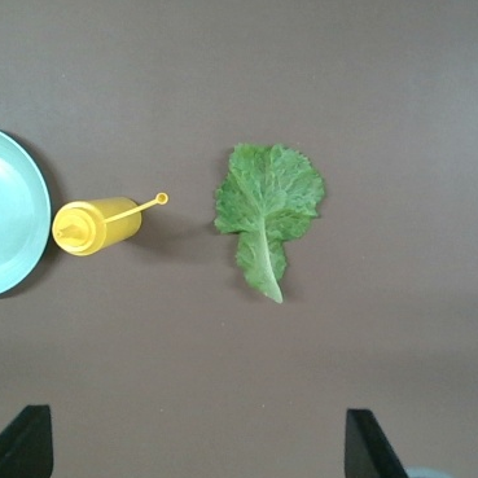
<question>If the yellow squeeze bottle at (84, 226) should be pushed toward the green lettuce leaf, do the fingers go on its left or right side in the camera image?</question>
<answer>left</answer>
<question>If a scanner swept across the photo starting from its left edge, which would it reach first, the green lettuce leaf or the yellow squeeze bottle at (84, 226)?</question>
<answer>the yellow squeeze bottle</answer>
